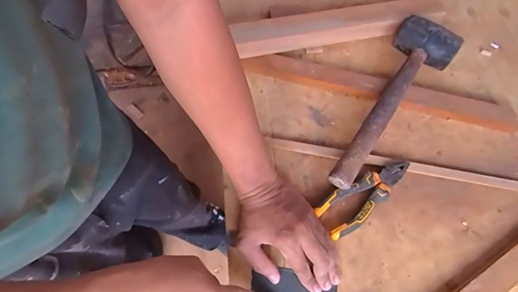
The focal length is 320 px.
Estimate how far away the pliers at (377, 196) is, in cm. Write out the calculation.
Edges: (329, 234), (409, 163)
True span across the line of sight ≈ 15.2 cm
Apparent span = √((409 − 329)² + (234 − 163)²) = 107 px
Depth = focal length × true span / apparent span = 320 × 15.2 / 107 = 45.5 cm
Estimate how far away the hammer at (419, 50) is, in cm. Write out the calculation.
Edges: (439, 24), (329, 182)
True span across the line of sight ≈ 29.7 cm
Apparent span = √((439 − 329)² + (182 − 24)²) = 193 px
Depth = focal length × true span / apparent span = 320 × 29.7 / 193 = 49.2 cm
